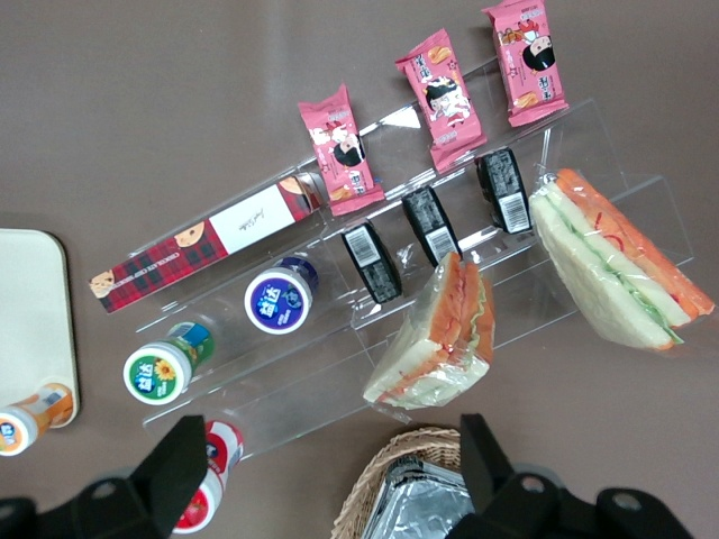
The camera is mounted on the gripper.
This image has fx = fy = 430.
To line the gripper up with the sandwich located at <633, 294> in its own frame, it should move 18.7 cm to the right and 2.0 cm up.
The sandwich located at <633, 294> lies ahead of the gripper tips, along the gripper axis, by 13.5 cm.
